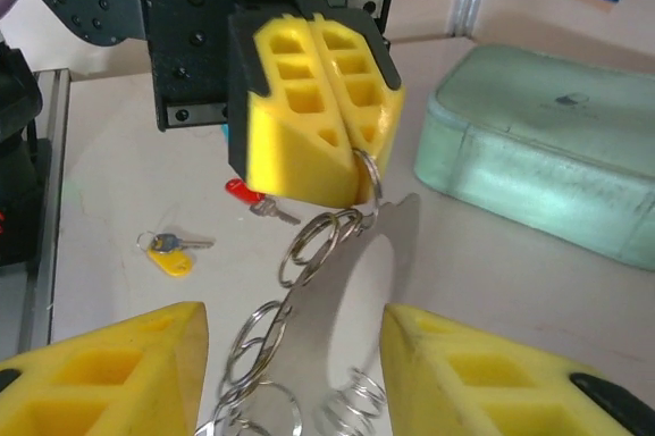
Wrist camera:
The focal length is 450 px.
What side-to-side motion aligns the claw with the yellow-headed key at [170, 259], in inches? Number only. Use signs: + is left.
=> +4.1
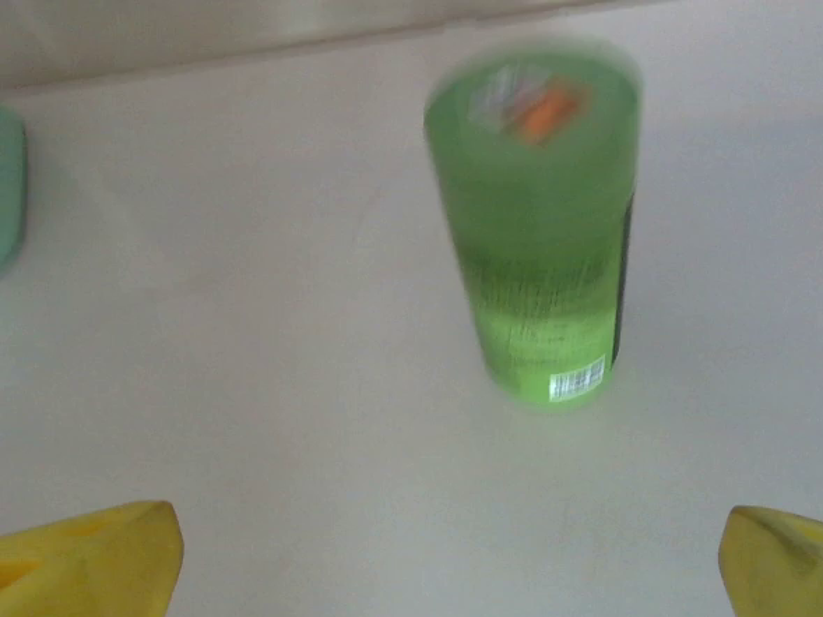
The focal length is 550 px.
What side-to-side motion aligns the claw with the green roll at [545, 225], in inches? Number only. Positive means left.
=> -0.8
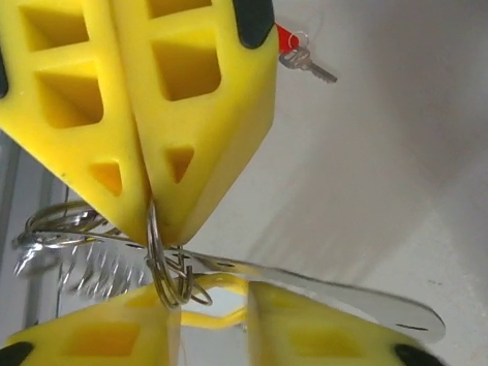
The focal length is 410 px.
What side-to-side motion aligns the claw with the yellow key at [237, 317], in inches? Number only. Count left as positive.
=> -0.6
